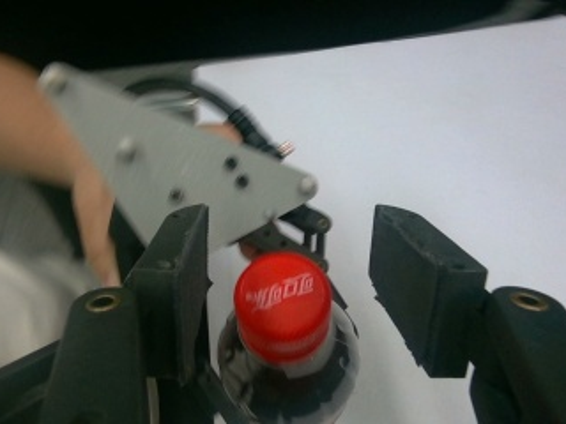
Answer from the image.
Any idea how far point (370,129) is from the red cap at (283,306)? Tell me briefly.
33.7 centimetres

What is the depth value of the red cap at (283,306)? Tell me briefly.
The camera is 12.6 centimetres from the red cap at (283,306).

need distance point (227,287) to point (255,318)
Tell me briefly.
roughly 20.9 centimetres

